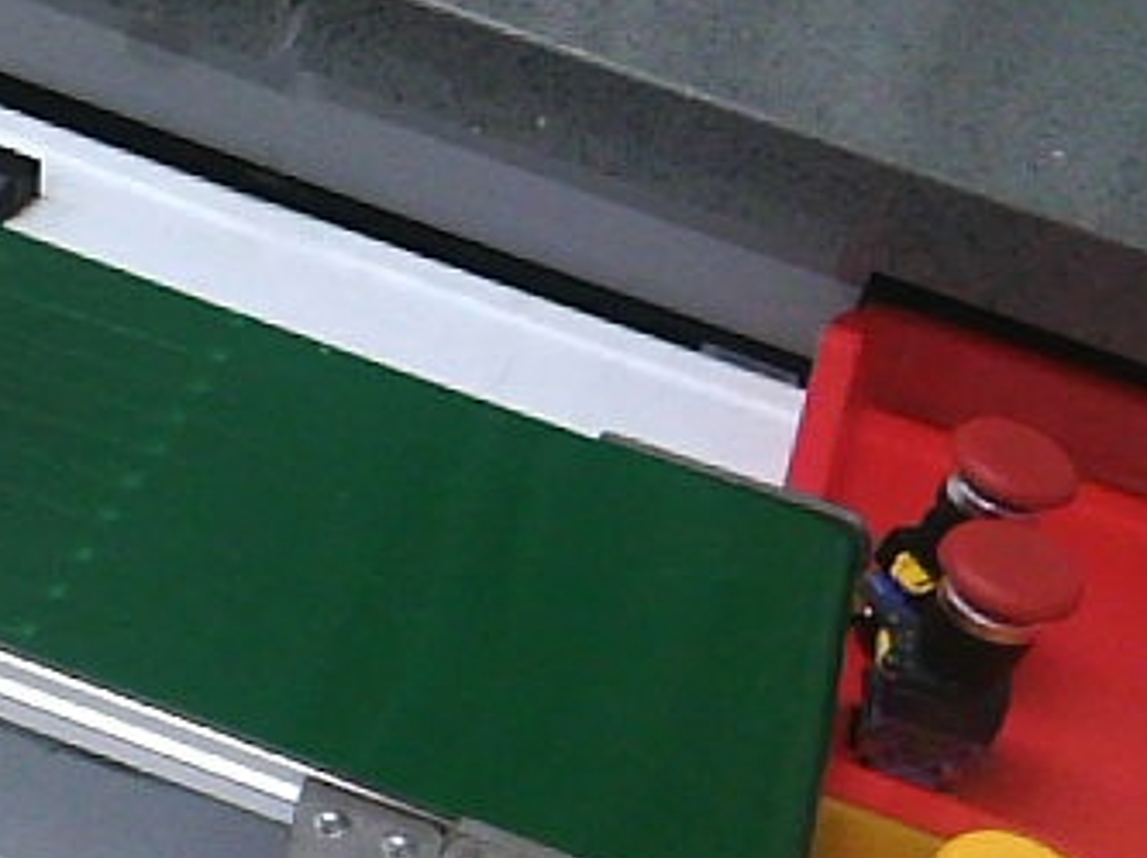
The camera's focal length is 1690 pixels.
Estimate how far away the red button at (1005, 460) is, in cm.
45.4
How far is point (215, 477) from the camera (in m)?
0.423
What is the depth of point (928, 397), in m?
0.619
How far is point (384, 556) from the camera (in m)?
0.415
